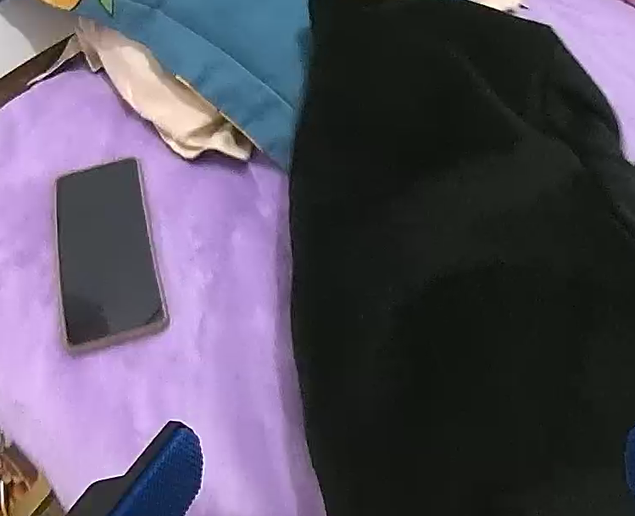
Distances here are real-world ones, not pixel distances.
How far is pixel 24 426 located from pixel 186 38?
31.7cm

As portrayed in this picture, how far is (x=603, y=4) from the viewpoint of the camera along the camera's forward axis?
76.5 centimetres

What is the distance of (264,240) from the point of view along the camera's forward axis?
383 mm

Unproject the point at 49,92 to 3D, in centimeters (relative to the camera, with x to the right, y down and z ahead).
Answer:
(-29.5, -17.7, 49.2)

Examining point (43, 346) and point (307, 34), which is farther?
point (307, 34)

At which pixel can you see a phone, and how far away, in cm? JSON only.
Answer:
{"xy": [108, 253], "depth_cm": 37.0}

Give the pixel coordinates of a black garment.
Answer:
[486,278]

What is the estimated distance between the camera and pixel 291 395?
31.2 centimetres

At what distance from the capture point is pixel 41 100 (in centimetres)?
48.5

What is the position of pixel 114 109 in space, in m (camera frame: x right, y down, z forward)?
(-0.203, -0.145, 0.474)

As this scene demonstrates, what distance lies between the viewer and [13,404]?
0.313 meters

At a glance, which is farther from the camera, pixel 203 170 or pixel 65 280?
pixel 203 170

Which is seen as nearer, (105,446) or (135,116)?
(105,446)

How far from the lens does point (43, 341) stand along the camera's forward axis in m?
0.333

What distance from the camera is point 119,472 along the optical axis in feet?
0.932

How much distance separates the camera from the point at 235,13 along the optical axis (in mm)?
391

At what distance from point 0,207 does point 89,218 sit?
10.4 cm

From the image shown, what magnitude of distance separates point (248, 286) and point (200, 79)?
0.174 m

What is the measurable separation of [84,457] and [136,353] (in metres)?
0.078
